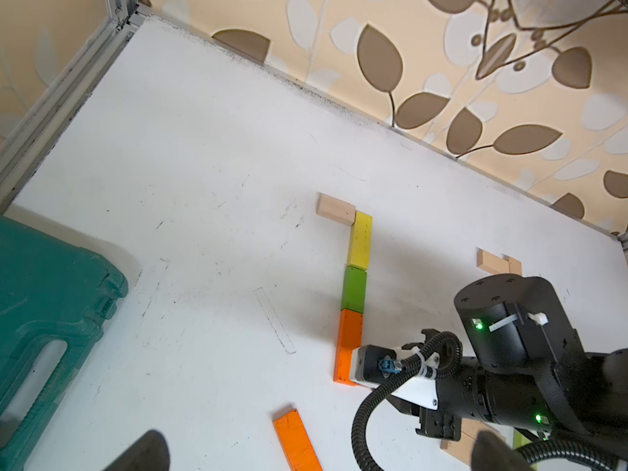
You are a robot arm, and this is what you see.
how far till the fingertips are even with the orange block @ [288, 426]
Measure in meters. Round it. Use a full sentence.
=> Counting only the direction the gripper points, the orange block @ [288, 426] is ahead of the jaw tips by 0.18 meters.
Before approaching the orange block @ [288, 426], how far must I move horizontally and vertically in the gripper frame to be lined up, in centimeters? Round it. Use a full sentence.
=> The in-plane displacement from the gripper axis to the orange block @ [288, 426] amounts to 4 centimeters left and 23 centimeters down.
